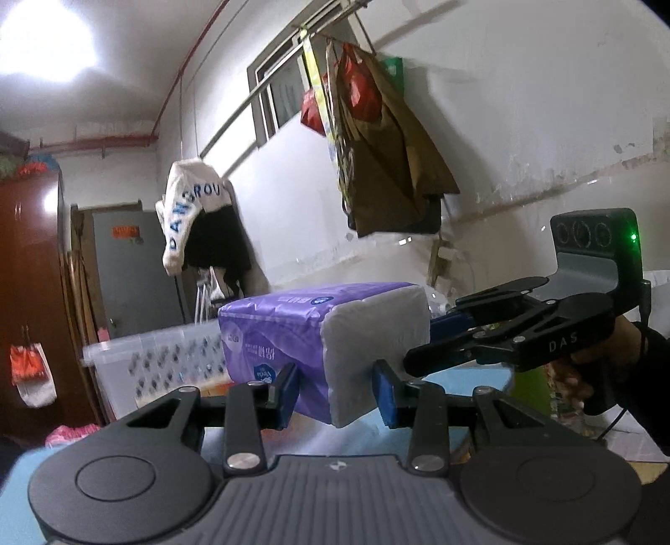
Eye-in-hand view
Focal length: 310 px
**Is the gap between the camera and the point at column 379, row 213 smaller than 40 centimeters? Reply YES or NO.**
NO.

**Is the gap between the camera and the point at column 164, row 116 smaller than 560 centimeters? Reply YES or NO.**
YES.

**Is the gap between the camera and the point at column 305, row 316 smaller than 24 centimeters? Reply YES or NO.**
YES.

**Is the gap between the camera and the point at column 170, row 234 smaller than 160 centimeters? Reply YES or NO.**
YES.

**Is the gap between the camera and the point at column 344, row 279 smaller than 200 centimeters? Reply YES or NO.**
YES.

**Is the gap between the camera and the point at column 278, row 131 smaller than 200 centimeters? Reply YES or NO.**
YES.

